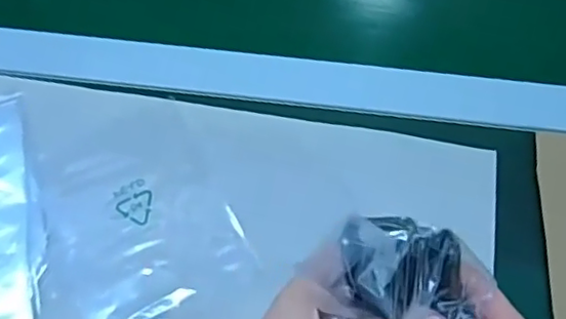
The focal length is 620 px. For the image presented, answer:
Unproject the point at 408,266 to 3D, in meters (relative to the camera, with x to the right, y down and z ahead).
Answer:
(0.068, 0.057, 0.339)

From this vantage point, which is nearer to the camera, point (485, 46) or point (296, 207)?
point (296, 207)

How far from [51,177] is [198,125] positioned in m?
0.128

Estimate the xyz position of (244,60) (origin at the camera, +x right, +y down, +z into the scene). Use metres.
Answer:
(-0.039, -0.104, 0.648)

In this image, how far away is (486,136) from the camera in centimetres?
52.9

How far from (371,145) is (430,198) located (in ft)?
0.229

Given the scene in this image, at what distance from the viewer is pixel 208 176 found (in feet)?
1.752

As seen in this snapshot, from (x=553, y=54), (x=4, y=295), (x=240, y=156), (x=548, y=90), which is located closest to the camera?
(x=4, y=295)

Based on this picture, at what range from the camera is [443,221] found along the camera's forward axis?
503mm

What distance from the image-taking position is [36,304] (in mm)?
485

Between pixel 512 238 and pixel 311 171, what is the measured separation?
0.171 metres

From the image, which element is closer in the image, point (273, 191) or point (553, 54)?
point (273, 191)

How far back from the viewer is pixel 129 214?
0.517 metres

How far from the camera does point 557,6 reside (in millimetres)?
756

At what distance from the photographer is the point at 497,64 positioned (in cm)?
80.8

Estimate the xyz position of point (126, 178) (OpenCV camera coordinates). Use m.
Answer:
(-0.129, 0.015, 0.534)

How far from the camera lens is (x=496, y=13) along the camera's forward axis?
798mm

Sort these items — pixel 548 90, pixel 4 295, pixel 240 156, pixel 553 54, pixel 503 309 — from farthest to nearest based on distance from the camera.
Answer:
pixel 553 54 > pixel 548 90 > pixel 240 156 > pixel 4 295 > pixel 503 309

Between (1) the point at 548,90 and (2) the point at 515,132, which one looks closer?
(2) the point at 515,132

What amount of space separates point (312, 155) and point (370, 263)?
0.687 feet

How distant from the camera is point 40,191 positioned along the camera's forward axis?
0.533 meters

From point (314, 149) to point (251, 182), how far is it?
6.2cm

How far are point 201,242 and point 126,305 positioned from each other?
0.070 meters
